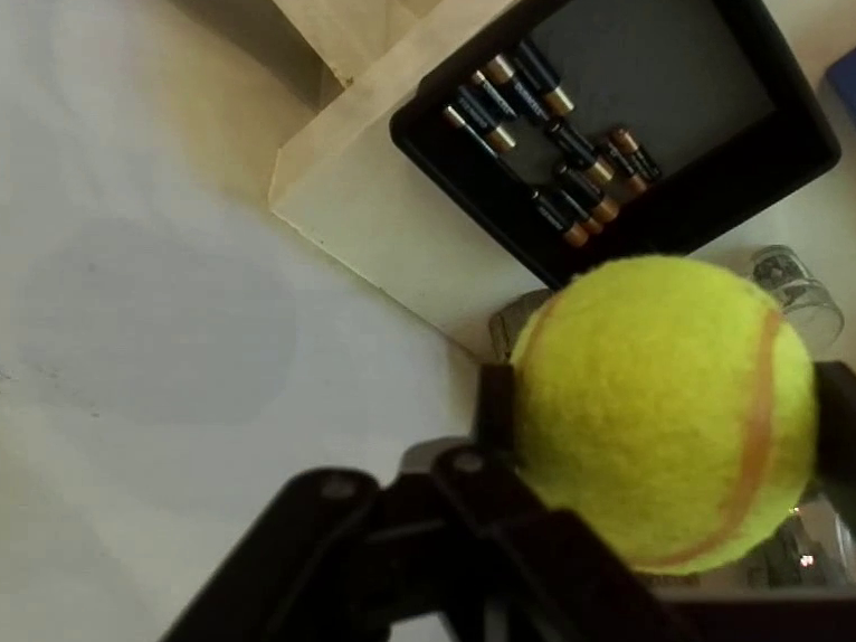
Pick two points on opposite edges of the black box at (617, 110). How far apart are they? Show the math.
True size ≈ 16.8 cm
Opposite edges: (459, 206), (770, 18)
Size in the image = √((770 − 459)² + (206 − 18)²) = 363 px
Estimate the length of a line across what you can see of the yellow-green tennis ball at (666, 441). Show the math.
True size ≈ 6.0 cm
Opposite edges: (658, 258), (672, 573)
Size in the image = √((672 − 658)² + (573 − 258)²) = 315 px
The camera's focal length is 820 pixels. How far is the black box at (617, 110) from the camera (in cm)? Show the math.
Depth = focal length × true size ÷ size in the image = 820 × 16.8 ÷ 363 = 38.0 cm
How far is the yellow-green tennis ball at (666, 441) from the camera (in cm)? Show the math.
Depth = focal length × true size ÷ size in the image = 820 × 6.0 ÷ 315 = 15.6 cm
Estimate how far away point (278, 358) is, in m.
0.409
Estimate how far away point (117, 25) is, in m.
0.441
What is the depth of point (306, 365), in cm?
42.5
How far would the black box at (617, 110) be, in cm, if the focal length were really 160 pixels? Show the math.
Depth = focal length × true size ÷ size in the image = 160 × 16.8 ÷ 363 = 7.4 cm
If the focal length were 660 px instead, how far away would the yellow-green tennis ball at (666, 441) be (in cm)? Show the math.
Depth = focal length × true size ÷ size in the image = 660 × 6.0 ÷ 315 = 12.6 cm
